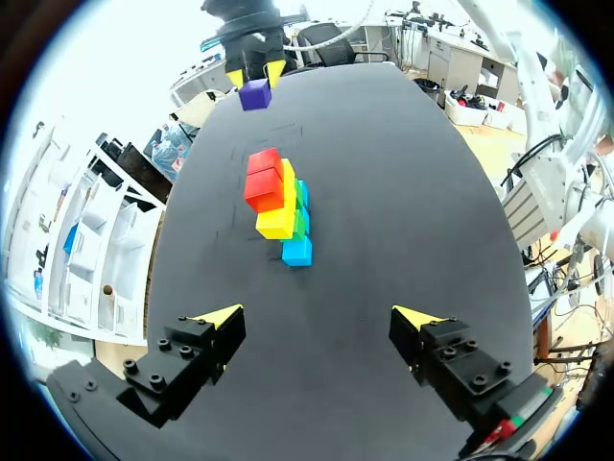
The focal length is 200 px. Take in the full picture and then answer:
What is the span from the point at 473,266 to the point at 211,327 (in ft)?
0.970

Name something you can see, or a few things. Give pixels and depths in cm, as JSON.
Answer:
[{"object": "held purple cube", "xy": [254, 93], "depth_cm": 17.7}]

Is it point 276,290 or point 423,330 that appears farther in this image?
point 276,290

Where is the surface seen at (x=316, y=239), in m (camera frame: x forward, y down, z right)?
(0.277, 0.006, 0.000)

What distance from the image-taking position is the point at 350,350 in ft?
0.686

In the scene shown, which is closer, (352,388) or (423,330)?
(423,330)

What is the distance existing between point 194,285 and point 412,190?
1.250 ft

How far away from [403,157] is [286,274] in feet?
0.882

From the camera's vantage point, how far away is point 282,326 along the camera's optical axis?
0.237m

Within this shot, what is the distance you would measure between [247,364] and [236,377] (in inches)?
1.22

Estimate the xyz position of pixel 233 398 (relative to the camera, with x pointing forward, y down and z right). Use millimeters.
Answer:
(199, 232, -118)

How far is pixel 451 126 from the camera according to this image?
0.323m

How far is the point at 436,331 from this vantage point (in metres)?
0.064

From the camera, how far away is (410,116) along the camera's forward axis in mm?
353

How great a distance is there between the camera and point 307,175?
0.329 metres

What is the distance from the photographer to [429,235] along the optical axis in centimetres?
24.5

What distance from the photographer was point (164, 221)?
369mm

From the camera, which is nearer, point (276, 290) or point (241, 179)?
point (276, 290)
